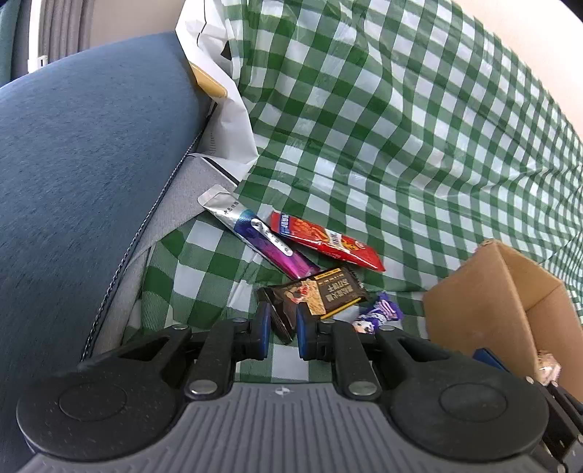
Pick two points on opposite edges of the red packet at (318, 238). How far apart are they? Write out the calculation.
True span ≈ 14.6 cm
Edges: (269, 219), (382, 263)
Span in pixels = √((382 - 269)² + (263 - 219)²) = 121 px
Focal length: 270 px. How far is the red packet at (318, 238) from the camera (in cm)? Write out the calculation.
Depth = focal length × true span / span in pixels = 270 × 14.6 / 121 = 32.6 cm
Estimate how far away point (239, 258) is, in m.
0.274
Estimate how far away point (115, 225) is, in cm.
16.5
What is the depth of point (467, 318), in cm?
23.7
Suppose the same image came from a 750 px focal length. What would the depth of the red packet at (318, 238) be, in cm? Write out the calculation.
Depth = focal length × true span / span in pixels = 750 × 14.6 / 121 = 90.5 cm
